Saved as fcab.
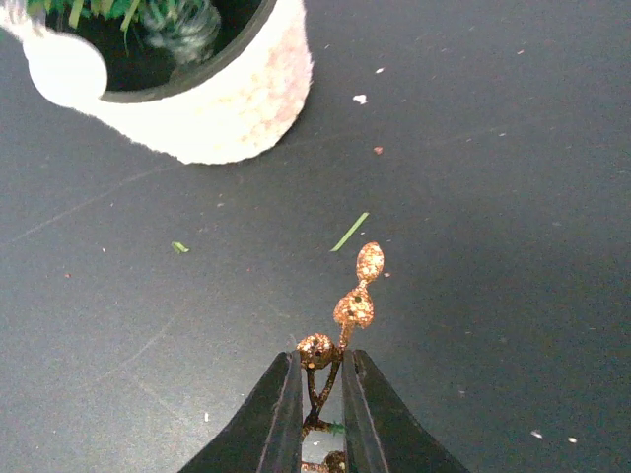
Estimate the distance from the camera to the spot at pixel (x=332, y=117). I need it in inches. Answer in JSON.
{"answer_in": 7.5}

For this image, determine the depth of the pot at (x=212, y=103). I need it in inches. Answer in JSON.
{"answer_in": 5.3}

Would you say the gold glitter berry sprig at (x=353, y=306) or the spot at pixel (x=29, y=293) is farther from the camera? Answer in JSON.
{"answer": "spot at pixel (x=29, y=293)"}

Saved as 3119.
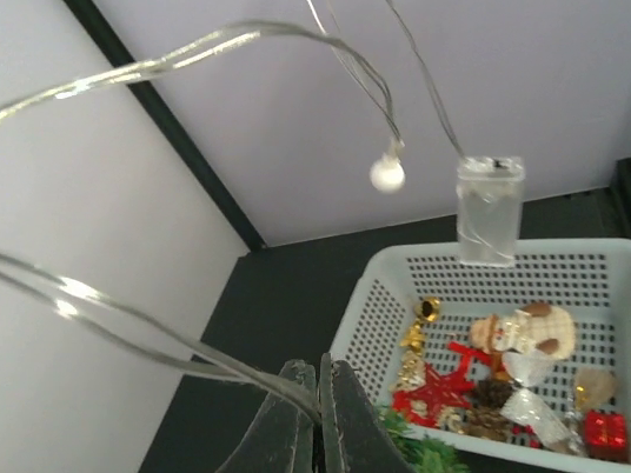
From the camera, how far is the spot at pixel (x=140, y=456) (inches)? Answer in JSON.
{"answer_in": 29.4}

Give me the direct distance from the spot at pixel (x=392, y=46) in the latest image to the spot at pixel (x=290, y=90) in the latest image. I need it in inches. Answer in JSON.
{"answer_in": 7.6}

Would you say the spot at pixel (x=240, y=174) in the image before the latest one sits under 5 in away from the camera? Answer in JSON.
{"answer": false}

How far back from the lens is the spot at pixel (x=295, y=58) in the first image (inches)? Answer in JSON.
{"answer_in": 6.0}

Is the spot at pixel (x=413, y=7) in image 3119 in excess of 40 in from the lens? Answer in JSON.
{"answer": false}

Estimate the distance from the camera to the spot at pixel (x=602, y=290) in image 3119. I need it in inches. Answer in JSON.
{"answer_in": 21.7}

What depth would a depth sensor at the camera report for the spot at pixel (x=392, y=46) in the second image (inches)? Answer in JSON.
{"answer_in": 27.4}

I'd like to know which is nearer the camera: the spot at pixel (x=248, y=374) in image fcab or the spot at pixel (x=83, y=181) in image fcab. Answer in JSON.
{"answer": "spot at pixel (x=248, y=374) in image fcab"}

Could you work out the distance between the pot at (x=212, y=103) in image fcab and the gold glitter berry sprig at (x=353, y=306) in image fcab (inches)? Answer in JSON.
{"answer_in": 3.4}

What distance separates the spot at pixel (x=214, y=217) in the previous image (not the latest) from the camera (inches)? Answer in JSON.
{"answer_in": 7.4}

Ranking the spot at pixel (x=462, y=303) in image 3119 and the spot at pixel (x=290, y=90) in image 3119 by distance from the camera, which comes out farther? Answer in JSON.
{"answer": "spot at pixel (x=290, y=90) in image 3119"}

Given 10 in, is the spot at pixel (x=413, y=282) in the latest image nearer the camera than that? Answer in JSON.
{"answer": false}

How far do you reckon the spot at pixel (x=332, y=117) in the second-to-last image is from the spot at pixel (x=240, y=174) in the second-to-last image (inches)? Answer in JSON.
{"answer_in": 2.1}

